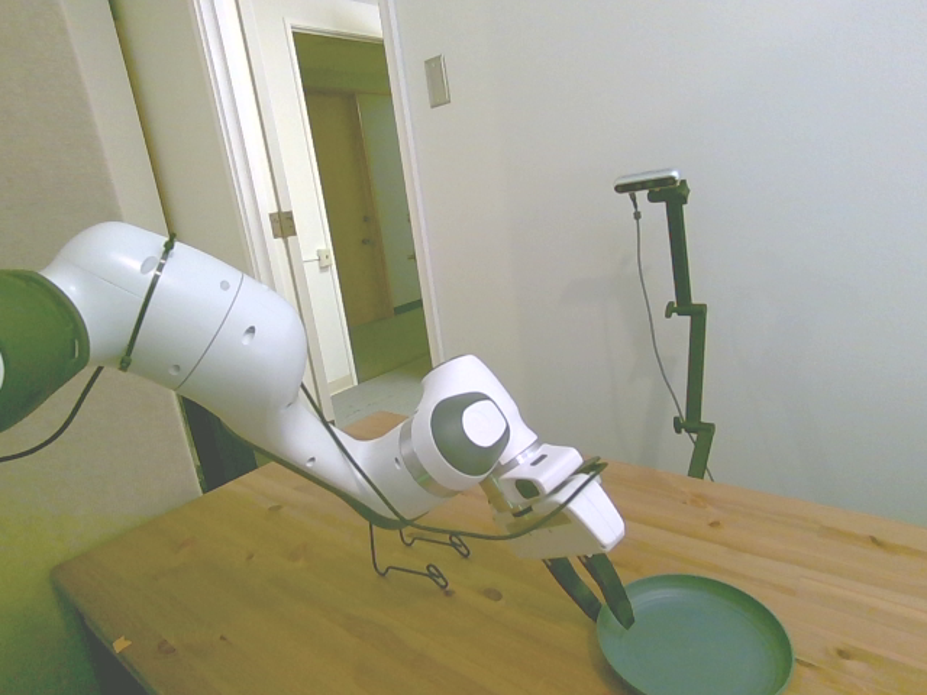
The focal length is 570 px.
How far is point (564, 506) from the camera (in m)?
0.575
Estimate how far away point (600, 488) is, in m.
0.586
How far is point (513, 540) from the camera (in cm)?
70.9
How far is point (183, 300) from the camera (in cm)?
41.3
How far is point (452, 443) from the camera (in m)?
0.543
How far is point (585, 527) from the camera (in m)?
0.568
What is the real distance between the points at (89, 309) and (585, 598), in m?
0.580
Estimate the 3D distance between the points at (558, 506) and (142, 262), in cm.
43.6
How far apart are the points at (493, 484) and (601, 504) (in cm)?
12.0
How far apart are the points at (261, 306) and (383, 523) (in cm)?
28.2
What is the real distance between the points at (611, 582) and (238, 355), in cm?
44.7
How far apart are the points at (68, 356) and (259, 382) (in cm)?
12.7
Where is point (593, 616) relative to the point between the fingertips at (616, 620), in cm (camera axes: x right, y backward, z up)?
-2.2, -1.9, -0.4
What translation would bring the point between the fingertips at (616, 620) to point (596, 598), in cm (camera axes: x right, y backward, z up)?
-1.6, -2.8, 1.2
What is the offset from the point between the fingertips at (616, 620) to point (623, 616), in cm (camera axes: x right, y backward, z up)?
-0.1, 3.4, 2.1
